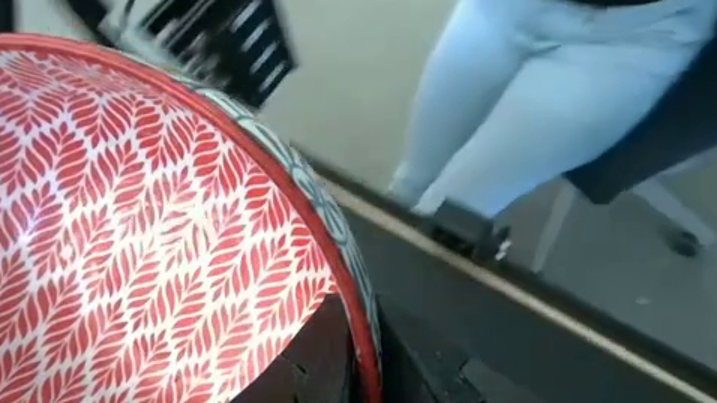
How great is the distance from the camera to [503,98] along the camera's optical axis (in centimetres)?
80.4

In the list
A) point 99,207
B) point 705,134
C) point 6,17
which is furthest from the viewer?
point 705,134

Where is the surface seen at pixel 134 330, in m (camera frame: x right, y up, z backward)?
(-0.065, -0.037, -0.134)

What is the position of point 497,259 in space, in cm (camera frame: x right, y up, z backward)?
(12.0, -5.2, -43.3)

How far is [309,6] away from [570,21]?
1.207m

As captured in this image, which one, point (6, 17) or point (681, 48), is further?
point (681, 48)

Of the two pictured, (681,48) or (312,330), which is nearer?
(312,330)

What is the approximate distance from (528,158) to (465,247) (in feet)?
1.334

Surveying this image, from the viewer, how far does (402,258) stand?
45.1cm

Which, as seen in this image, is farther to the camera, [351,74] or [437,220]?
[351,74]

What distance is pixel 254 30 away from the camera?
0.676m

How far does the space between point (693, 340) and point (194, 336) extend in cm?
122.1

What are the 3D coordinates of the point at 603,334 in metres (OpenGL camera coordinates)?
(0.197, -0.108, -0.401)

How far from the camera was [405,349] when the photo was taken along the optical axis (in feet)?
0.248

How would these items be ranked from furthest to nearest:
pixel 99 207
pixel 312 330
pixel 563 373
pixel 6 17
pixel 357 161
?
pixel 357 161 > pixel 563 373 > pixel 6 17 > pixel 99 207 > pixel 312 330

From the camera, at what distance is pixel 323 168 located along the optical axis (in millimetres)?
509

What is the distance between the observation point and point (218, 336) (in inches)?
5.16

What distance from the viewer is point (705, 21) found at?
2.257 ft

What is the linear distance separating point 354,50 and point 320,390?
1619 millimetres

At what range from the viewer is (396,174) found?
0.998m

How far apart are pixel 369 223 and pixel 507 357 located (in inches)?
6.66

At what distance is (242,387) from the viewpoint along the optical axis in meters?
0.124

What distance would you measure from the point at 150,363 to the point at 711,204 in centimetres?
138.2
